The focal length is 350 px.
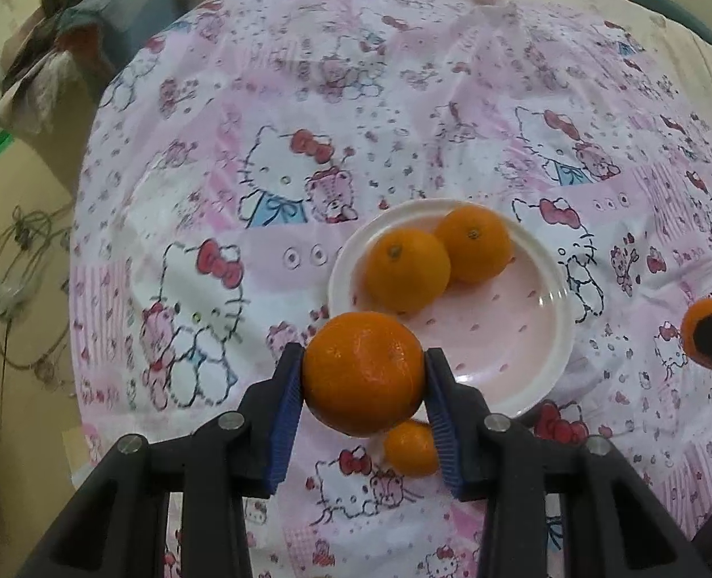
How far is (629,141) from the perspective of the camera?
31.5 centimetres

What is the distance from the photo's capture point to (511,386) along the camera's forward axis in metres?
0.23

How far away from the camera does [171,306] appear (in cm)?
25.2

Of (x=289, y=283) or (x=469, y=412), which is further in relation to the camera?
(x=289, y=283)

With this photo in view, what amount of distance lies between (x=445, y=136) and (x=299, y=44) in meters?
0.25

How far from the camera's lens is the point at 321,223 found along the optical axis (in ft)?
0.97

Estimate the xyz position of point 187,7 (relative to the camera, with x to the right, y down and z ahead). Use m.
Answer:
(-0.359, -0.579, 0.488)

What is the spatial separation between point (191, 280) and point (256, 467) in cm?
22.1

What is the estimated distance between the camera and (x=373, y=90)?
14.88 inches

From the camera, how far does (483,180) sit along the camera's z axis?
0.33m

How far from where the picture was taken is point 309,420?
0.755 feet

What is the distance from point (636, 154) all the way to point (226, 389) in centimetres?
50.6

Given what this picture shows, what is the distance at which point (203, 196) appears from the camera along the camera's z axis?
287 millimetres

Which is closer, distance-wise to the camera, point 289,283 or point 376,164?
point 289,283

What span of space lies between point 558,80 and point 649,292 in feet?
1.06

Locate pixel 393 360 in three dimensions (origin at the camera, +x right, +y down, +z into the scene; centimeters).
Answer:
(1.1, 2.1, 10.3)

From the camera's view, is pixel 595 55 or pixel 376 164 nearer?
pixel 376 164

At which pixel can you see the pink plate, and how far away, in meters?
(503, 352), 0.259 meters
